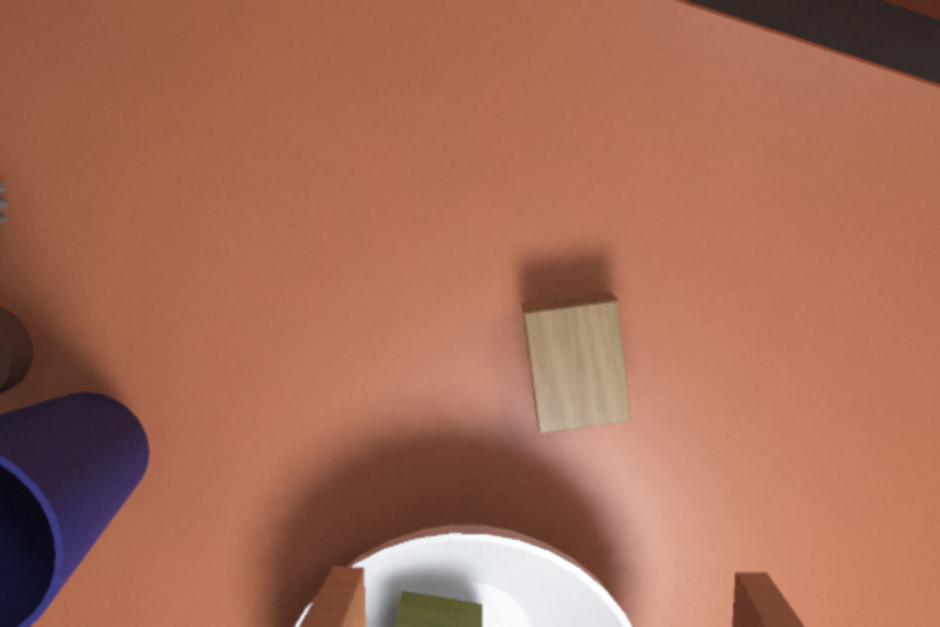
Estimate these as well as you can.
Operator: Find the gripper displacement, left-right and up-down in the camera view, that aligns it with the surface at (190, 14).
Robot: left 160 millimeters, up 141 millimeters
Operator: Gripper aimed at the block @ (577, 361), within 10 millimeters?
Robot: no
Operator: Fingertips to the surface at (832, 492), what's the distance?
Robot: ~335 millimeters
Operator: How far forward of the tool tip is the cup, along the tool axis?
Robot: ~223 millimeters
